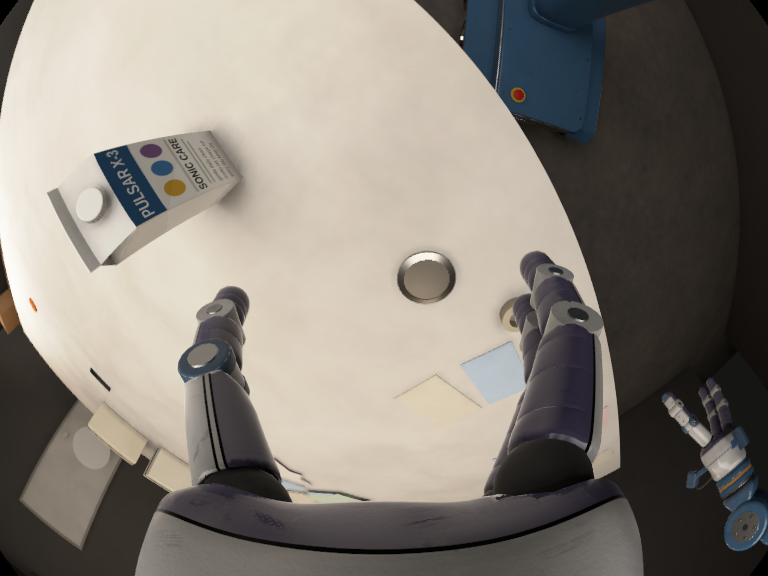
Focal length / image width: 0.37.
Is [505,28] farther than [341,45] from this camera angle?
Yes

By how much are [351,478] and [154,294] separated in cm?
90.8

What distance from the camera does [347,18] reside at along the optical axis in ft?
0.772

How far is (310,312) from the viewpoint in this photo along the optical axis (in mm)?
475

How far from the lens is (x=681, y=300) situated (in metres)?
1.203

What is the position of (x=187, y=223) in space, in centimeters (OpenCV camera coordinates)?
(-34.2, -11.2, 39.7)

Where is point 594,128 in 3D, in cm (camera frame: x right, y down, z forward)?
(74.2, -56.2, 67.7)

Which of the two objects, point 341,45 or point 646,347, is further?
point 646,347

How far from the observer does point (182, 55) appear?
24.3cm

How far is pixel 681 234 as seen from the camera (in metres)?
0.978

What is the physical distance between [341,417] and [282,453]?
398 mm

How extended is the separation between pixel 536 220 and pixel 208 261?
546 millimetres

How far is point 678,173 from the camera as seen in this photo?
0.812 meters

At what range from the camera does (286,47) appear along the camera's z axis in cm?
25.6

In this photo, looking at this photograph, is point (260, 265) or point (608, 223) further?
point (608, 223)

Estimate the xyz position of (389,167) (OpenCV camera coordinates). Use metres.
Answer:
(0.007, -0.157, 0.343)

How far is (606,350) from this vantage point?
489 mm

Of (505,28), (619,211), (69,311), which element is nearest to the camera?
(505,28)

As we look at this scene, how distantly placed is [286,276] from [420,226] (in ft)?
0.748

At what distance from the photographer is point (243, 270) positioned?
0.439 meters

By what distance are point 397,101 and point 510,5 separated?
71.0 centimetres

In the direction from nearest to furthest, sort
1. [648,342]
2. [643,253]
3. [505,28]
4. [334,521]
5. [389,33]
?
[334,521] → [389,33] → [505,28] → [643,253] → [648,342]

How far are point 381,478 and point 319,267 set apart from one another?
86.1 centimetres
